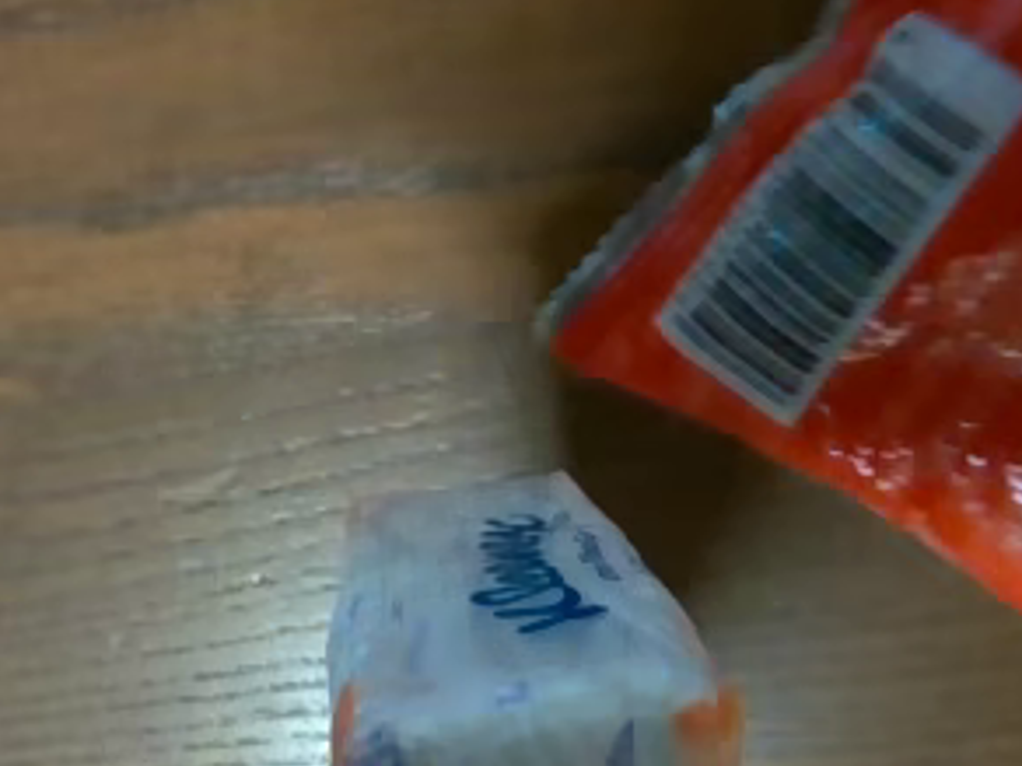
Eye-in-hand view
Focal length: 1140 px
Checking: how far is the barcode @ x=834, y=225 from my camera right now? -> 122 millimetres.
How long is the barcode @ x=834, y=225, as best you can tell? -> 43 millimetres.
